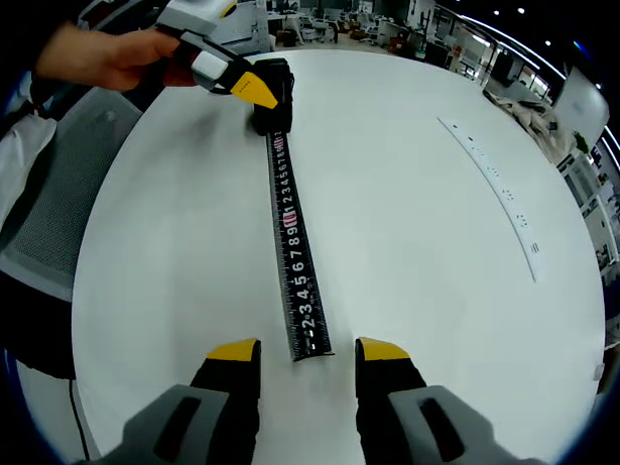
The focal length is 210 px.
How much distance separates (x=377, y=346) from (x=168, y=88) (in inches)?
26.95

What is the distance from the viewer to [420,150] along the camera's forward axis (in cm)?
23.1

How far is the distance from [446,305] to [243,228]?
183mm

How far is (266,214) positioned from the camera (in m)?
0.18

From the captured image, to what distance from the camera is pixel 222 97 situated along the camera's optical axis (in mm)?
302

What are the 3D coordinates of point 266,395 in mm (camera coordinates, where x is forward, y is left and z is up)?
(114, 30, -113)

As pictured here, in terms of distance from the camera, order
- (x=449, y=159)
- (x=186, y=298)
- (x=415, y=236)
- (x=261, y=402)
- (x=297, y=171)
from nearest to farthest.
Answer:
(x=261, y=402) → (x=186, y=298) → (x=415, y=236) → (x=297, y=171) → (x=449, y=159)

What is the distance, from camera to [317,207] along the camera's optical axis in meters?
0.18

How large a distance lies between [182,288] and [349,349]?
0.14 meters

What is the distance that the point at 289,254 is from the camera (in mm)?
153

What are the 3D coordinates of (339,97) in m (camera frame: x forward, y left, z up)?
(0.290, -0.047, 0.216)

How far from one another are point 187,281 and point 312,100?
0.29 meters

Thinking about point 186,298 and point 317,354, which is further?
point 186,298

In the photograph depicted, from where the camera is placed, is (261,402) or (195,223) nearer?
(261,402)

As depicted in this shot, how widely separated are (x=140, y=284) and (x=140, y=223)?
2.82 inches

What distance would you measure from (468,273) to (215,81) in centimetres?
30.8

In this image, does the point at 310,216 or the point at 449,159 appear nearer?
the point at 310,216

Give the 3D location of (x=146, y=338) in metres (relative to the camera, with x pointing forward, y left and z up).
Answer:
(0.125, 0.140, -0.089)

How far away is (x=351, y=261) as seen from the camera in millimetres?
162

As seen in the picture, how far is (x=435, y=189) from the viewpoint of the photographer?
7.90 inches

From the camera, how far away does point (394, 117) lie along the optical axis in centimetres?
26.7

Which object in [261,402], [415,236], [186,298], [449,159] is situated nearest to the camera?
[261,402]

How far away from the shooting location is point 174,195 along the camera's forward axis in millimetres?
194
